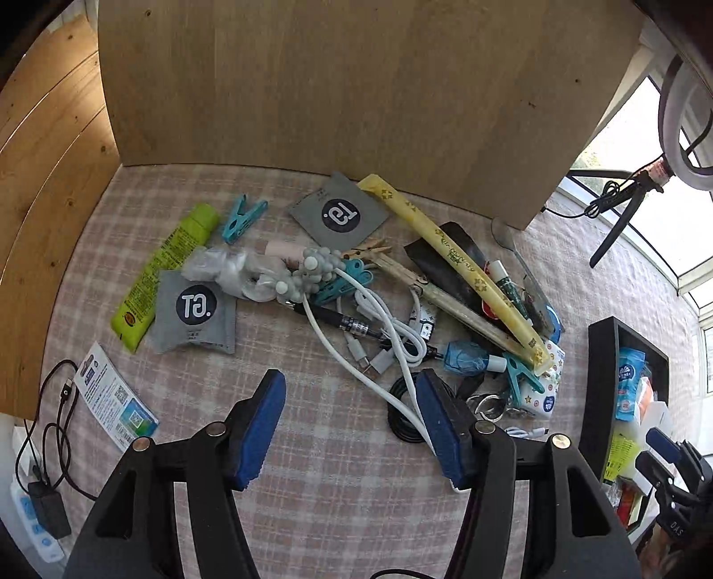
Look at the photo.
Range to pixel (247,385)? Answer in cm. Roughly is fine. 20
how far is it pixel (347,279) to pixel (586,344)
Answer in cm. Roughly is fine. 30
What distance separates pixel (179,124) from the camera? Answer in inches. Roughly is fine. 8
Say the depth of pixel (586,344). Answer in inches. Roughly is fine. 10
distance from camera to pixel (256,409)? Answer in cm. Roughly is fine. 8
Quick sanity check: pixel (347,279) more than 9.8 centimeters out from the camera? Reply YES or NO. YES
